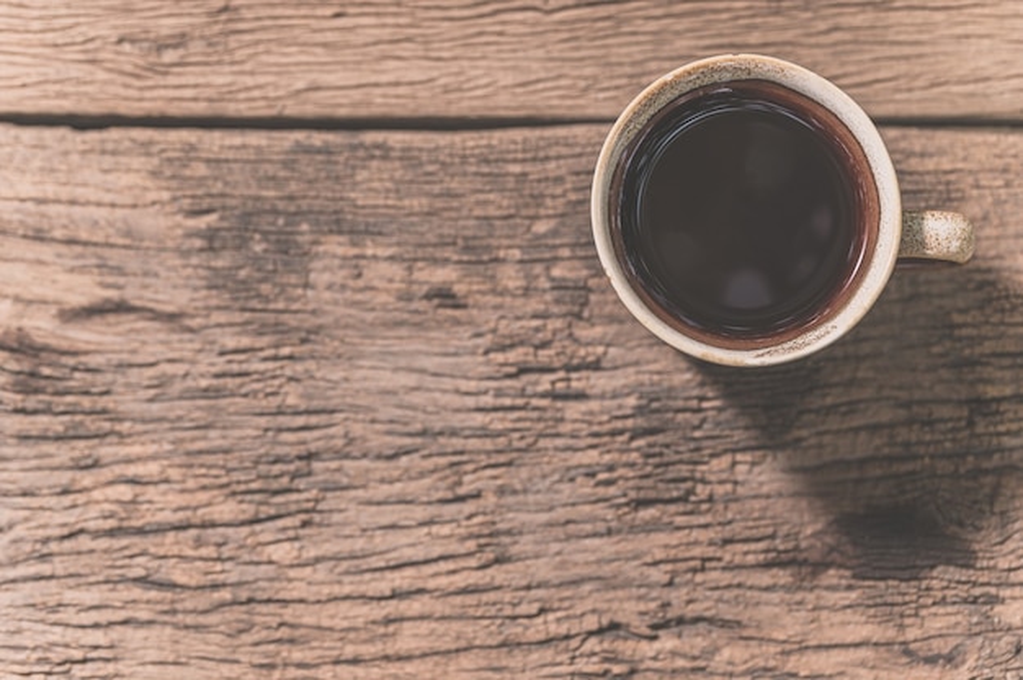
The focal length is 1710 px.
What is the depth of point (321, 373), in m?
0.517
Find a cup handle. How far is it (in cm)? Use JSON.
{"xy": [937, 237], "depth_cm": 45.3}
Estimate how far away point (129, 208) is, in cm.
52.0
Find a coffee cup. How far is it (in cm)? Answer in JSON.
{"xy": [755, 211], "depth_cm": 48.1}
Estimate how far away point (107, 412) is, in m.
0.518
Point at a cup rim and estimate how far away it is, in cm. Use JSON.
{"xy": [809, 90], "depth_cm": 46.5}
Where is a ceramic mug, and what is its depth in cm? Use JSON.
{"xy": [871, 218], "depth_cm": 46.5}
